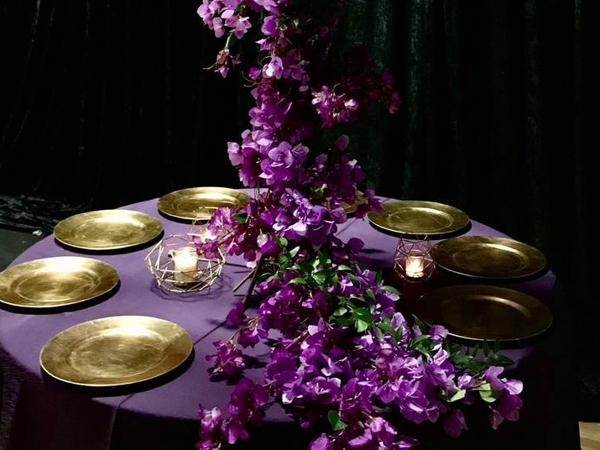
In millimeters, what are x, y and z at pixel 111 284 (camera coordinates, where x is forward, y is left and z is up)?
(1637, 386, -121)

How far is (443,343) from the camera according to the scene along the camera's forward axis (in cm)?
134

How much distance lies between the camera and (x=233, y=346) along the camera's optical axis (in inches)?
52.3

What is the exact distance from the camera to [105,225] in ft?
6.48

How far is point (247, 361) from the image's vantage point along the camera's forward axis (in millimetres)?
1392

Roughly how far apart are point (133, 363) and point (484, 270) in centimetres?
80

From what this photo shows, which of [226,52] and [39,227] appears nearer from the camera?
[226,52]

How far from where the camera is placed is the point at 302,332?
1.28m

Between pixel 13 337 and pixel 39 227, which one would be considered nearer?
pixel 13 337

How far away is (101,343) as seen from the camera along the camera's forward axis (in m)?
1.42

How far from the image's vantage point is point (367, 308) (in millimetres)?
1259

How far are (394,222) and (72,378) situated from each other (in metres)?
0.97

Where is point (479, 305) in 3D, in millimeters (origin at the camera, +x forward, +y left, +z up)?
(1579, -356, -159)

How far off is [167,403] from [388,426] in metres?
0.38

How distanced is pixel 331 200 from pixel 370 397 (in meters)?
0.33

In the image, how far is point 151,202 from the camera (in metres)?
2.20

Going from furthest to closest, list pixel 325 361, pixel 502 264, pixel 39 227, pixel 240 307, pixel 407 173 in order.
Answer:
pixel 39 227 > pixel 407 173 > pixel 502 264 > pixel 240 307 > pixel 325 361

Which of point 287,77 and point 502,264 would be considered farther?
point 502,264

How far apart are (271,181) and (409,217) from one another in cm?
88

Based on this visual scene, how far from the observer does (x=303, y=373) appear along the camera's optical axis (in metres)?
1.17

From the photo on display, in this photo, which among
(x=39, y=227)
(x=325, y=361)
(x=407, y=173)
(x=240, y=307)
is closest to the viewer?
(x=325, y=361)

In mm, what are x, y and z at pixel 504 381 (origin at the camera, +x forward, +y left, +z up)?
(1205, -310, -237)

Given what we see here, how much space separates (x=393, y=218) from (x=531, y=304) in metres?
0.54
